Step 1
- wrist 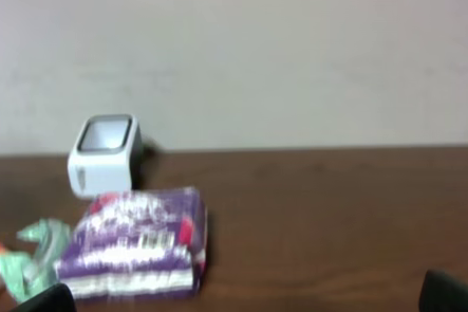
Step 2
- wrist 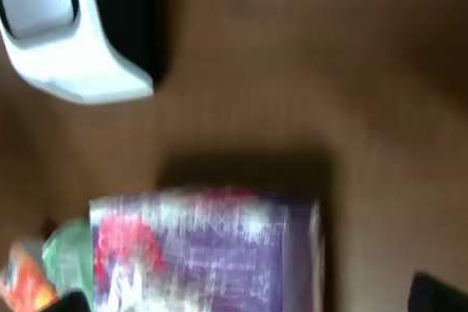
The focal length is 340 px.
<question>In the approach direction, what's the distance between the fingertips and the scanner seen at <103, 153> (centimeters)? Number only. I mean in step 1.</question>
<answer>38.0</answer>
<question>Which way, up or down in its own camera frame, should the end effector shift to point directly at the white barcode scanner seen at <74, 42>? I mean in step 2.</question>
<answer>up</answer>
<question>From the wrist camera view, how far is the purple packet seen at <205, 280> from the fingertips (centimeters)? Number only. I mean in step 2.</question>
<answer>6.5</answer>
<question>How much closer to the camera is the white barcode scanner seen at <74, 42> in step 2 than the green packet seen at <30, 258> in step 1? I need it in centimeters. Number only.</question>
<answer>12.1</answer>
